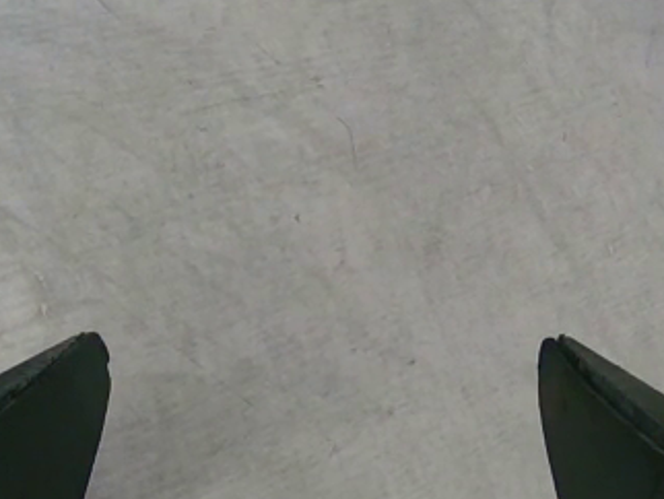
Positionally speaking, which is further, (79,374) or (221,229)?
(221,229)

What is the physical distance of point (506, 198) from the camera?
0.32 m

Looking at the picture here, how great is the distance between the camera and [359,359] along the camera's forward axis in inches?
11.12

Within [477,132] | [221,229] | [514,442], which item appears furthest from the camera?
[477,132]

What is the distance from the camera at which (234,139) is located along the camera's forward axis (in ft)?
0.92

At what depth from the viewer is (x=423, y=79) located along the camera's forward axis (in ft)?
1.05

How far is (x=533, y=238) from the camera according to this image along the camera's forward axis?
0.33 m

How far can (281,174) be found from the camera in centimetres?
28.5

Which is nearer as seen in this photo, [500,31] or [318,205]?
[318,205]

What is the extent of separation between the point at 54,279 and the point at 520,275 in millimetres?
175

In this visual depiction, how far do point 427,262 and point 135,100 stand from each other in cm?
11.9

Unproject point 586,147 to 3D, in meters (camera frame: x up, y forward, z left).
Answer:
(0.044, 0.350, -0.111)

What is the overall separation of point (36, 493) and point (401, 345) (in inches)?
7.33

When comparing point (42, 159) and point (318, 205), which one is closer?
point (42, 159)

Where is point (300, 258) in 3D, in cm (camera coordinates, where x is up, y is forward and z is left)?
(-0.3, 28.1, 1.1)

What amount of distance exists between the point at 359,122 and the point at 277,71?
3.6cm

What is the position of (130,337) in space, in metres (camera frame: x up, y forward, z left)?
(-0.027, 0.251, 0.062)

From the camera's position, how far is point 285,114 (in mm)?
291

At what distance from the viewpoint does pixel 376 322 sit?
0.944 feet

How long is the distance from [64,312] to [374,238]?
11.0cm

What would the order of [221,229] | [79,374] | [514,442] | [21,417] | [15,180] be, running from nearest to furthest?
[21,417] → [79,374] → [15,180] → [221,229] → [514,442]

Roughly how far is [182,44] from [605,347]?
0.669 ft

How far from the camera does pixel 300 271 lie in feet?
0.92
